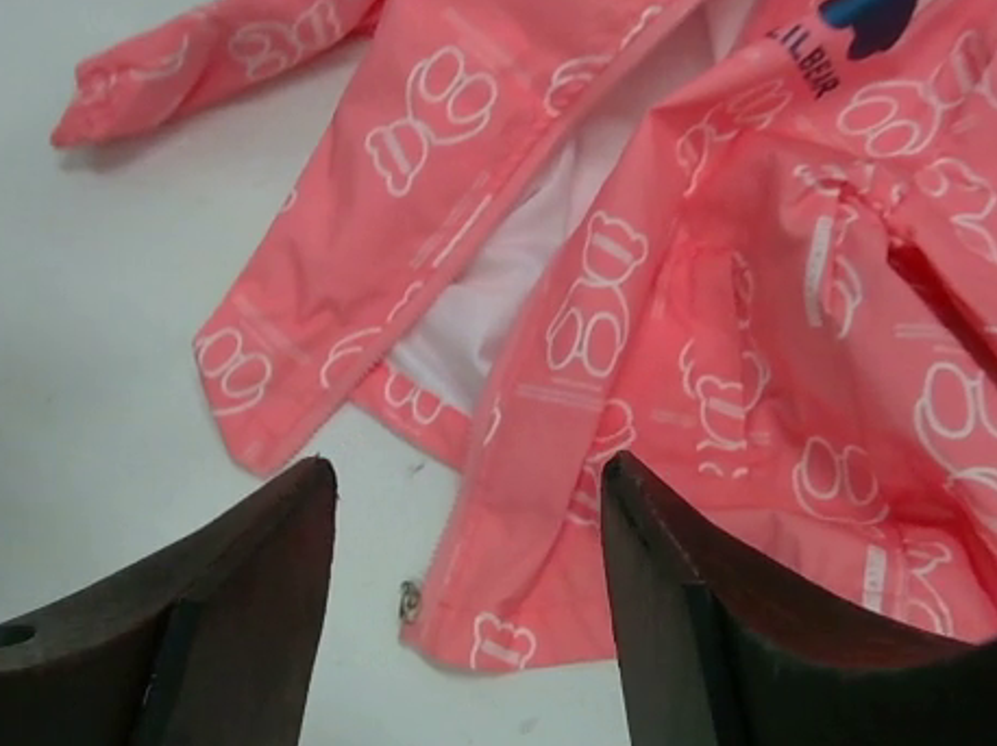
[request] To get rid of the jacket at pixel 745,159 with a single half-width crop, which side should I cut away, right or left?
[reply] right
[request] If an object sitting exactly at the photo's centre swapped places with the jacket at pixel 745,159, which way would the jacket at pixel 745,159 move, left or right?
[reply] left
